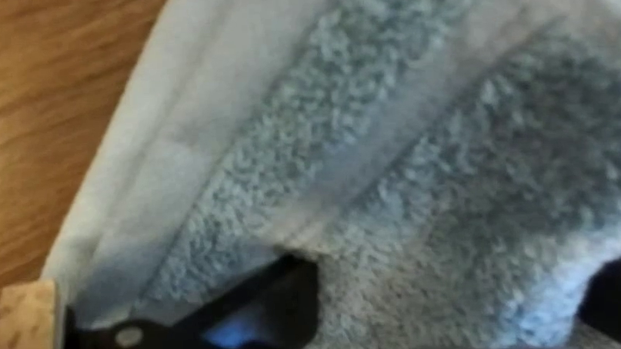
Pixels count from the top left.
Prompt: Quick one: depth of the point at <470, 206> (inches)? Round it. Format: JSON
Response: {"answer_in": 5}

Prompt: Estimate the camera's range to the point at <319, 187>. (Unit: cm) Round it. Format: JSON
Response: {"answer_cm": 12}

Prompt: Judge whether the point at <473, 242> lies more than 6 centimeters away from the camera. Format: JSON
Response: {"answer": true}

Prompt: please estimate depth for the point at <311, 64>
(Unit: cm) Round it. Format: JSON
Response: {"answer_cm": 11}

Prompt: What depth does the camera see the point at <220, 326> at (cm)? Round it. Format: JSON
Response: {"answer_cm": 10}

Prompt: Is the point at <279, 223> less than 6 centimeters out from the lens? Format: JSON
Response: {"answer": false}

